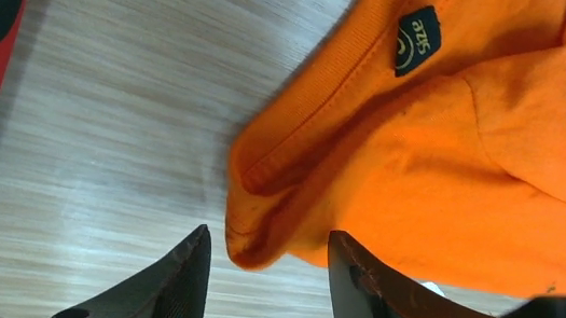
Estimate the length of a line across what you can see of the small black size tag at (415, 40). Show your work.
True span ≈ 1.2 cm
Opposite edges: (398, 40), (441, 40)
Apparent span = 441 - 398 = 43 px
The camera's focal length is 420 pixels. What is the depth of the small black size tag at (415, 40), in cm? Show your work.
Depth = focal length × true span / apparent span = 420 × 1.2 / 43 = 11.7 cm
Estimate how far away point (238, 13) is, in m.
0.110
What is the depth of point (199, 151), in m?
0.137
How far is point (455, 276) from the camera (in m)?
0.217
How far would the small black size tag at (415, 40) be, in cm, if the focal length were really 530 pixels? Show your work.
Depth = focal length × true span / apparent span = 530 × 1.2 / 43 = 14.8 cm
